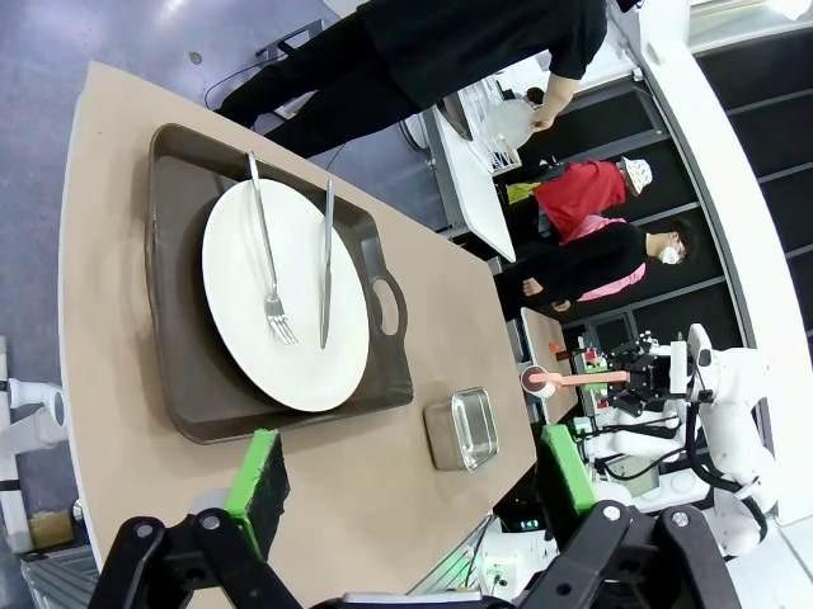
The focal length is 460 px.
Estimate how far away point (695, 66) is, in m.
3.436
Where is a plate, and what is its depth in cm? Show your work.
Pixel: (286, 292)
Edge pixels: (231, 188), (339, 404)
Size in pixels = √((339 − 231)² + (404 − 188)²) = 241 px
True size ≈ 25.1 cm
Distance from the camera = focal length × true size / size in pixels = 460 × 25.1 / 241 = 47.9 cm
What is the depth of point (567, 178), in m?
2.622
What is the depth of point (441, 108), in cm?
147.4
